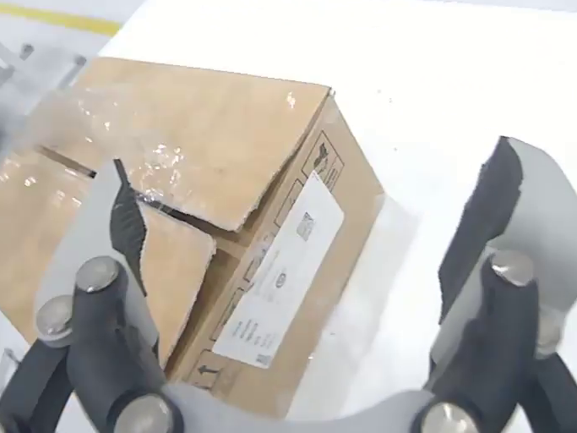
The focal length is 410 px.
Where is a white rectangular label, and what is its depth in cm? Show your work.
Location: (279, 271)
Endpoints: (238, 360), (332, 195)
Size in the image = √((332 - 238)² + (360 - 195)²) = 190 px
Actual size ≈ 13.2 cm
Depth = focal length × actual size / size in the image = 410 × 13.2 / 190 = 28.5 cm
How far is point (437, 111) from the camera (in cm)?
42.3
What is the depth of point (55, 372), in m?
0.083
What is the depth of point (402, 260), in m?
0.361
